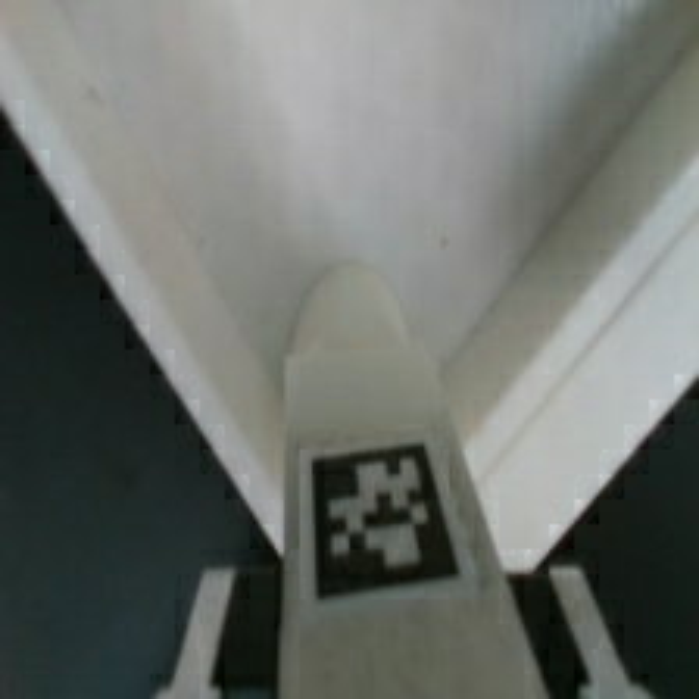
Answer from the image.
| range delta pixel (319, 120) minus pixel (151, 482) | -2.0 cm. |
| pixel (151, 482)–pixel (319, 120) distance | 7.8 cm. |
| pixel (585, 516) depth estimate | 15.7 cm. |
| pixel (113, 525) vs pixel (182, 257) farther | Pixel (113, 525). |
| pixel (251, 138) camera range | 12.7 cm. |
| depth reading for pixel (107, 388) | 14.0 cm. |
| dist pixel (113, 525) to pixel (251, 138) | 7.9 cm. |
